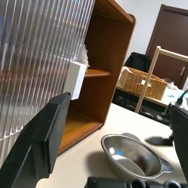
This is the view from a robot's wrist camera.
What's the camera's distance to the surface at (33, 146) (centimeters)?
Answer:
The camera is 7.3 cm from the surface at (33, 146).
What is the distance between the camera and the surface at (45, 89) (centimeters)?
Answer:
Estimated at 24.3 cm.
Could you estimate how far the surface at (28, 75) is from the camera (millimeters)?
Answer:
The depth is 211 mm.
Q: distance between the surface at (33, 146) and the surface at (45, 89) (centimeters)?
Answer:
The distance is about 17.7 cm.
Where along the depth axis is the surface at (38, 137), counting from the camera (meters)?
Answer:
Looks like 0.074 m.
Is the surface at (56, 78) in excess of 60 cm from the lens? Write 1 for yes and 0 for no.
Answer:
0
